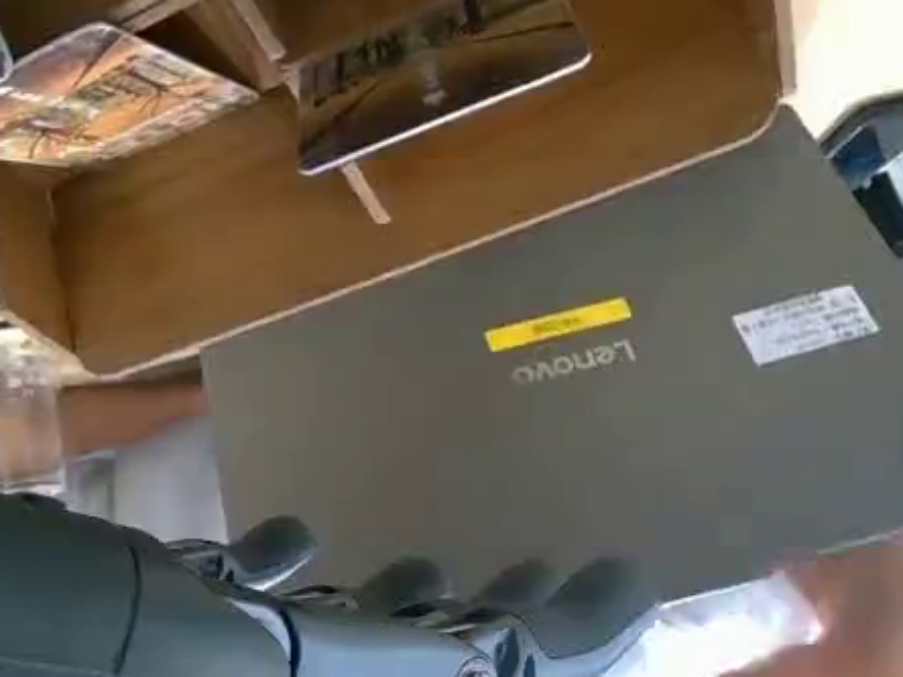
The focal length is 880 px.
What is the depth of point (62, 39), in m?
0.17
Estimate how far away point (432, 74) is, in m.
0.17
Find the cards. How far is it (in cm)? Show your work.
Location: (446, 57)
Opposite edges: (302, 117), (570, 10)
Apparent size = √((570 − 302)² + (117 − 10)²) = 289 px
Physical size ≈ 5.4 cm
Depth = focal length × physical size ÷ apparent size = 880 × 5.4 ÷ 289 = 16.4 cm
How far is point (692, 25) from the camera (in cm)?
21.6
